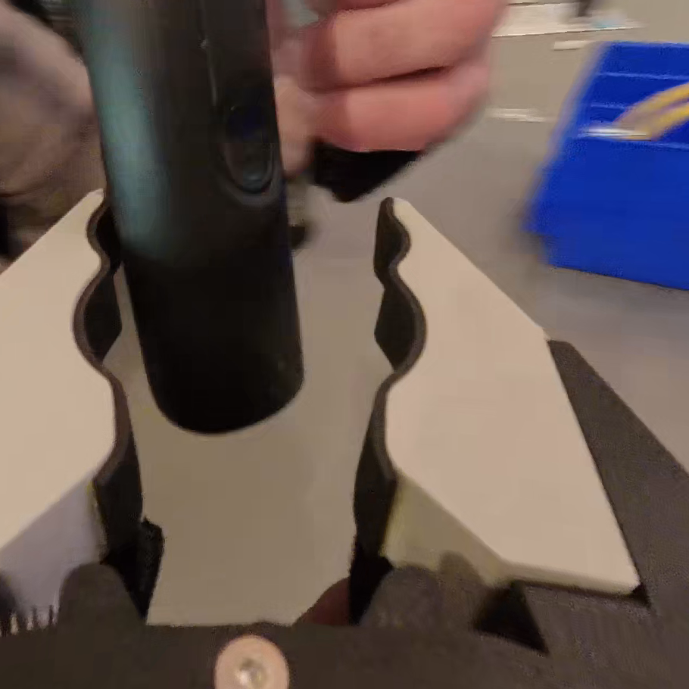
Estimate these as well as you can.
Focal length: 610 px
Length of the straight line joining the spot at pixel 652,544 and the spot at pixel 215,643 in millimeters? Just the number.
47
Taking 59 mm as the threshold, is the spot at pixel 453,356 beyond it from the camera? Reply YES or NO.
YES
What distance separates the spot at pixel 215,643 from the camera in millimeters? Just the number.
55
From this vantage point, how far off is the spot at pixel 429,479 in millimeters? Just the number.
75
Find the distance between the spot at pixel 652,544 and the camera. In millimeters, please. Just the number.
74
Find the real distance, not the image one, between the spot at pixel 496,428 and the spot at pixel 618,486. In millimeters, please. Just the number.
14
Camera distance of the spot at pixel 575,406 in millimeters? Just the number.
88
What's the range from the camera to the spot at pixel 618,486 in millimeters? Just the number.
79
